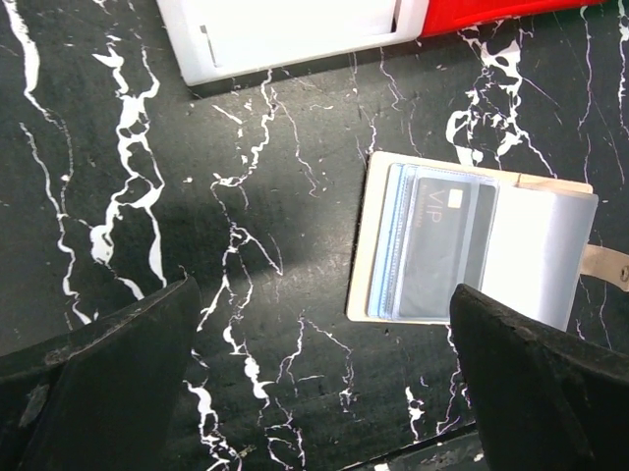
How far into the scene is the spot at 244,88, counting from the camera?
23.2 centimetres.
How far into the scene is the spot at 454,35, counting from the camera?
25.0 centimetres.
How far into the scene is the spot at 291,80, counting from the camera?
23.6 centimetres.
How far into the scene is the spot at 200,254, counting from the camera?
24.1 centimetres.
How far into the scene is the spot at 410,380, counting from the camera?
28.1 centimetres.
